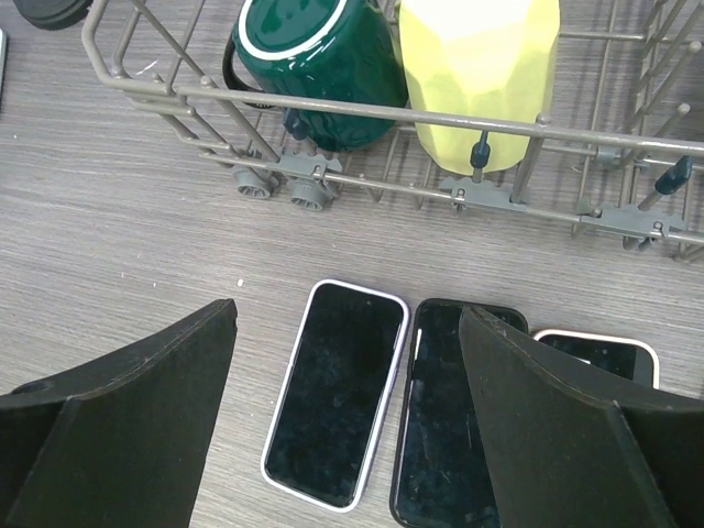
The estimated width of the phone at <343, 365> is 74 mm.
Physically, the phone at <343, 365> is about 150 mm in length.
